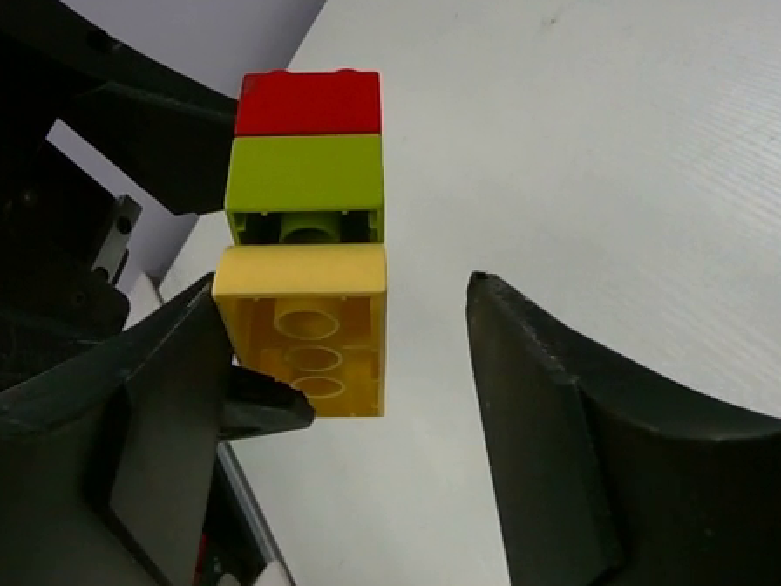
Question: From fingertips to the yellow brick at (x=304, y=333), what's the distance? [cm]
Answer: Around 1.9cm to the yellow brick at (x=304, y=333).

